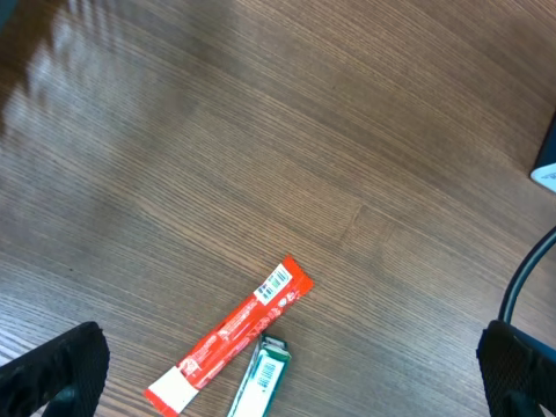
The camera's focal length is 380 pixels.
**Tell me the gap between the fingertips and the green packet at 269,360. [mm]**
around 203 mm

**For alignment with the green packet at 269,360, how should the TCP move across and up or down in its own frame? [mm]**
19 mm to the left / 153 mm down

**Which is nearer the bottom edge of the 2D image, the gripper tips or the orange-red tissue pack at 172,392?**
the orange-red tissue pack at 172,392

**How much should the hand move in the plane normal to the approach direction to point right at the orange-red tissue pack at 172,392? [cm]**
9.7 cm to the left / 18.9 cm down

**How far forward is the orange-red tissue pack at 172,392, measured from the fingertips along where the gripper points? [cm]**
around 13.2 cm

